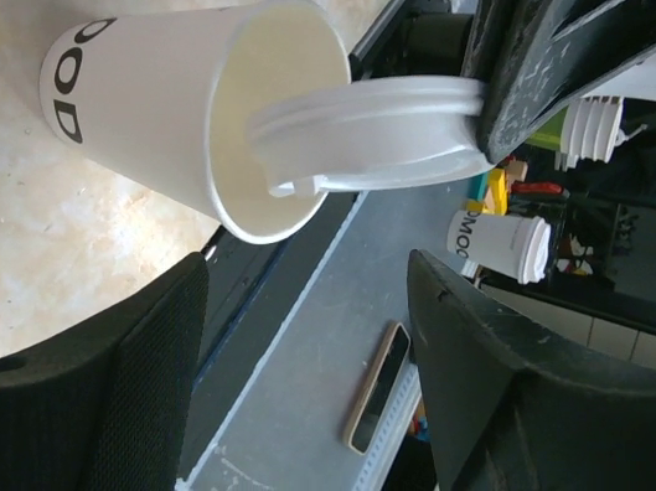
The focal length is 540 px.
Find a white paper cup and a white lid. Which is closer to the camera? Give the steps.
White paper cup: pixel (158, 81), depth ≈ 17.2 cm
White lid: pixel (373, 134), depth ≈ 14.6 cm
Compare the depths: 14.6 < 17.2
Answer: white lid
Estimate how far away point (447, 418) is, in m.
0.106
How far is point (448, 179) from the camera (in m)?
0.172
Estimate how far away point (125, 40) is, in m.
0.193
